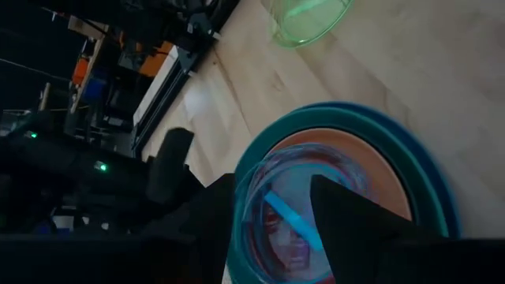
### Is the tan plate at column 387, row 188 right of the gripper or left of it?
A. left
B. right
B

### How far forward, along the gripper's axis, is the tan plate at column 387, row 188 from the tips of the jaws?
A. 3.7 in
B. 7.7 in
A

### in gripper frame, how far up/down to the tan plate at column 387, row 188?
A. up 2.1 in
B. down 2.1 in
B

